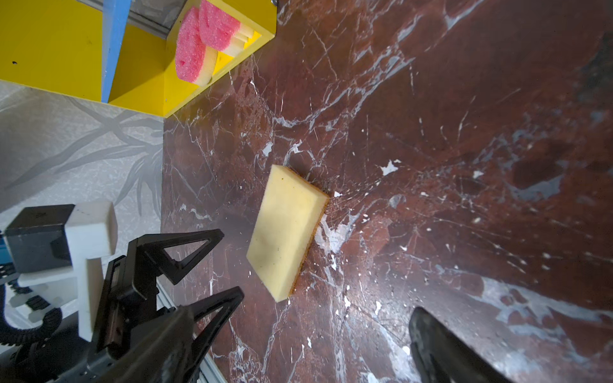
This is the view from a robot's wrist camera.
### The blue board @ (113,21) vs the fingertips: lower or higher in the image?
higher

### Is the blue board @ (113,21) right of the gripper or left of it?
left

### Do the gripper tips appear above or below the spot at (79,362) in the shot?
above

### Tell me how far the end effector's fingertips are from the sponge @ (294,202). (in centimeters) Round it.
12 cm

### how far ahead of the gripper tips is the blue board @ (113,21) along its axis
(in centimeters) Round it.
25 cm

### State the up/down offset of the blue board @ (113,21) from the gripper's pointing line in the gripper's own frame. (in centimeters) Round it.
up: 14 cm

